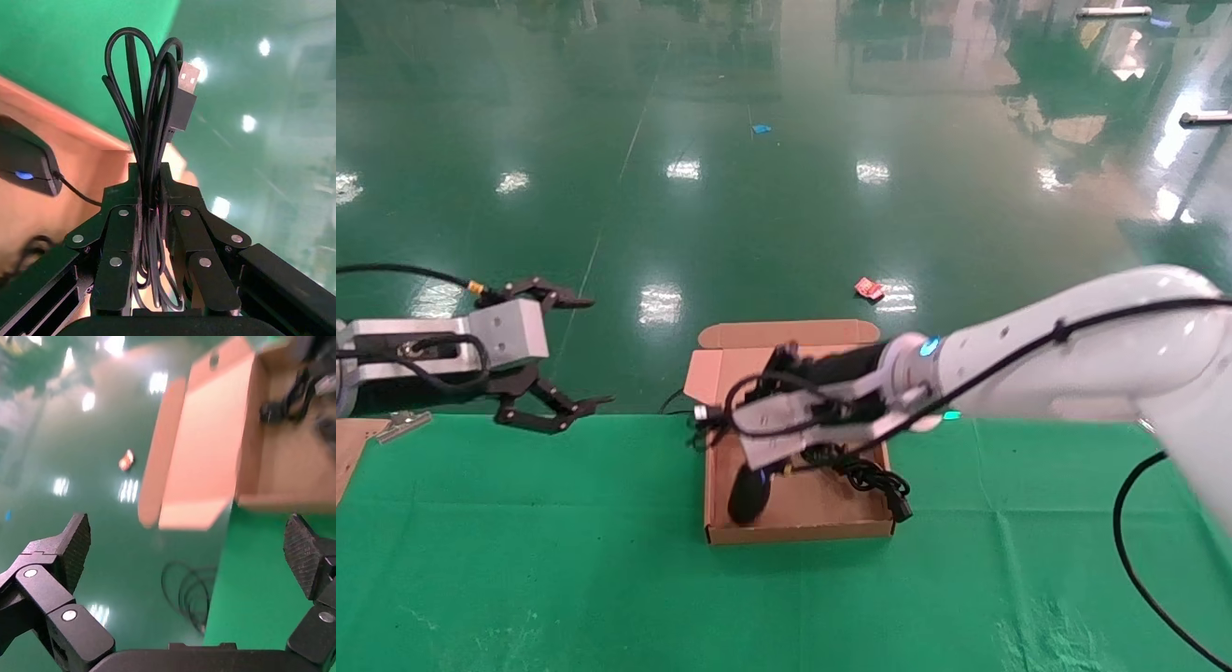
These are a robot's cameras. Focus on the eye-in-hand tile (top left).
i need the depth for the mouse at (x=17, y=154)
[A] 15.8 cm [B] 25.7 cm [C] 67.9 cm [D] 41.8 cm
[B] 25.7 cm
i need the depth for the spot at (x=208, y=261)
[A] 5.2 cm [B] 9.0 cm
[B] 9.0 cm
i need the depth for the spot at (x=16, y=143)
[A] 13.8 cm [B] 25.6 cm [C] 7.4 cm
[B] 25.6 cm
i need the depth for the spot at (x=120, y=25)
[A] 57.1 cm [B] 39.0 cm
[B] 39.0 cm
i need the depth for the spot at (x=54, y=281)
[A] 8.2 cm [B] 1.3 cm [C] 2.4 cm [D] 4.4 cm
[A] 8.2 cm
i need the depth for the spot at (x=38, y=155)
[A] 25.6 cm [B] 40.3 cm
[A] 25.6 cm
